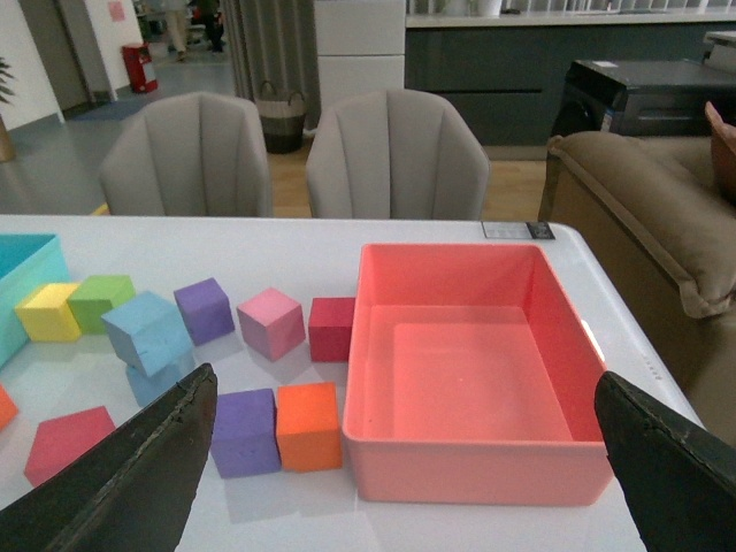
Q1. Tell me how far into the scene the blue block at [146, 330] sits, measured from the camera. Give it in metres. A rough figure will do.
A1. Close to 0.48 m.

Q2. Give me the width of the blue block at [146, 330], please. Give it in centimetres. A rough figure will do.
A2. Maybe 8 cm.

